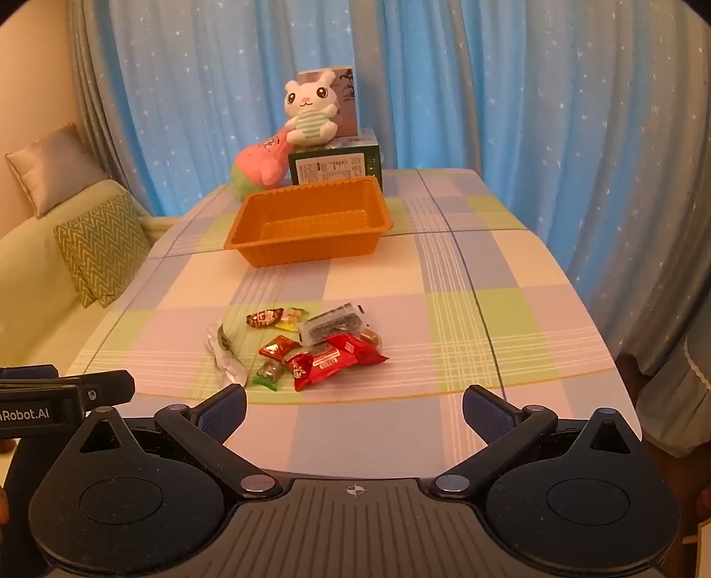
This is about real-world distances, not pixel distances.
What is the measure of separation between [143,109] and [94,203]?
0.467 meters

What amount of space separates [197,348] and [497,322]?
40.5 cm

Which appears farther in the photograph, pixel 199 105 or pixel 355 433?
pixel 199 105

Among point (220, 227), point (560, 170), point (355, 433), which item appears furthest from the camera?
point (560, 170)

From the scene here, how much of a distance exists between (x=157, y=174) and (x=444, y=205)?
134.0 centimetres

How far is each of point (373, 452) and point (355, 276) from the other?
11.23 inches

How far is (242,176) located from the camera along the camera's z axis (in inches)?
29.67

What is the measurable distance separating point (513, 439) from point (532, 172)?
3.396 feet

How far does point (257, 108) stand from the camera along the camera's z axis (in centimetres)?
94.4

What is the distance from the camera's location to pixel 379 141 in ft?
2.909

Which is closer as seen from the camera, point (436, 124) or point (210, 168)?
point (436, 124)

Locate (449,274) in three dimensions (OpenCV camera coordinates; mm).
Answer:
(145, -49, 494)

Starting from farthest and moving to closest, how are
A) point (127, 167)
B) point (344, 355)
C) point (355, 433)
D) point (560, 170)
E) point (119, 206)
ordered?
point (127, 167), point (119, 206), point (560, 170), point (344, 355), point (355, 433)

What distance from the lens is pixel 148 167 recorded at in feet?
4.135

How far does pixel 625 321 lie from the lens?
0.971 m

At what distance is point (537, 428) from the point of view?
0.242ft

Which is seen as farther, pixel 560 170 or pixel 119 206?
pixel 119 206

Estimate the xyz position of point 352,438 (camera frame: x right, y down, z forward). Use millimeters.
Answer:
(-2, 127, 308)

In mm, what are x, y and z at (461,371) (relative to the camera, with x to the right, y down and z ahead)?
(120, 71, 356)

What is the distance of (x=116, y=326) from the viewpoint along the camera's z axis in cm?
46.9

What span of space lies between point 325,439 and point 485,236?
457 millimetres

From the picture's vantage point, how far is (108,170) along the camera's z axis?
1246 mm

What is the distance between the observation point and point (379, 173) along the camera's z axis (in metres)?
0.697
